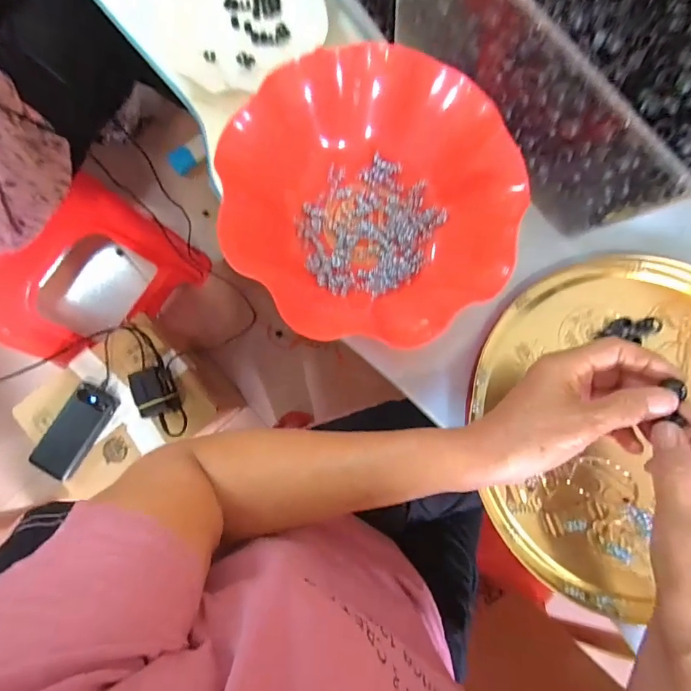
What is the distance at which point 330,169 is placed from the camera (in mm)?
377

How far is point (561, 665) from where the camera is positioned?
1.986 feet

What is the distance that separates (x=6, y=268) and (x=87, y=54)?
325mm

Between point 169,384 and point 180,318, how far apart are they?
0.284m

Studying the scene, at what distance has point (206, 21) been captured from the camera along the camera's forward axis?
47.4cm

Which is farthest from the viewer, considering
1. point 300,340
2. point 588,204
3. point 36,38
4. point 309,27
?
point 300,340

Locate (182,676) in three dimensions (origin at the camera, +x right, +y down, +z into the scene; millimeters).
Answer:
(-59, 120, 156)

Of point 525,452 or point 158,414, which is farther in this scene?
point 158,414

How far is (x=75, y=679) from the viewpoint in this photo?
13.3 cm

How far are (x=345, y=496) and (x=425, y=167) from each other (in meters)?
0.281

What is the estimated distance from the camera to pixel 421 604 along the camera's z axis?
0.395m

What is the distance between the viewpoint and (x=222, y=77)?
466 mm

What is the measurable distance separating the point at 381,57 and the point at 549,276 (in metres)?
0.229

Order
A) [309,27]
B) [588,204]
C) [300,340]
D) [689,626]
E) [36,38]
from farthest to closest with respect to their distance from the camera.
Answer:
1. [300,340]
2. [36,38]
3. [309,27]
4. [588,204]
5. [689,626]

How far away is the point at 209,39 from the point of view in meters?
0.471

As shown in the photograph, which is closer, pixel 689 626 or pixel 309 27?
pixel 689 626

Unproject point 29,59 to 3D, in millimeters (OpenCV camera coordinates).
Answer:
(-402, -364, 544)

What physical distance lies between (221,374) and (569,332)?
2.668ft

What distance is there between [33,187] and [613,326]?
677 millimetres

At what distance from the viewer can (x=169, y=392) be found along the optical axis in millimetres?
718

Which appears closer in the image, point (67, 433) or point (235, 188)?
point (235, 188)

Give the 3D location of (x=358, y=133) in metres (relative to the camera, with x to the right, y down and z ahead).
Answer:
(0.011, -0.181, 0.367)

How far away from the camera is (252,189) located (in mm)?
338
